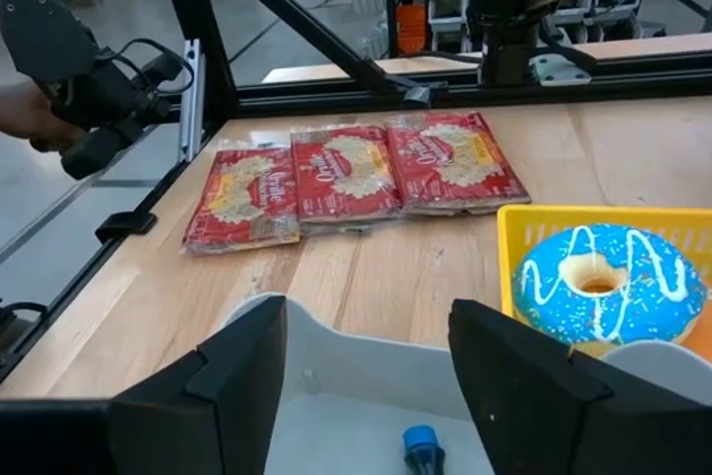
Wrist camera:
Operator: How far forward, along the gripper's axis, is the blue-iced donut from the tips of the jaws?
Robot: 9.5cm
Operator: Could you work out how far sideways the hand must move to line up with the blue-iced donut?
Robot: right: 13.2cm
